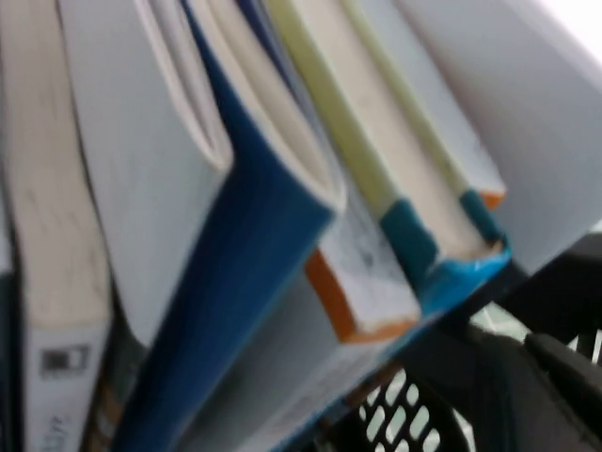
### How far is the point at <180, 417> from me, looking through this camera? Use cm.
15.3 centimeters or so.

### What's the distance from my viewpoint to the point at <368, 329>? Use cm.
The point at <368, 329> sits about 11.2 centimeters away.

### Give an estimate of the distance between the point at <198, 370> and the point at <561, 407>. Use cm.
Around 8.0 centimeters.

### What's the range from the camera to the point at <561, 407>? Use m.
The point at <561, 407> sits about 0.086 meters away.

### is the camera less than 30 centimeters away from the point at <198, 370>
yes

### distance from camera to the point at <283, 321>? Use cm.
It's about 13.1 centimeters away.

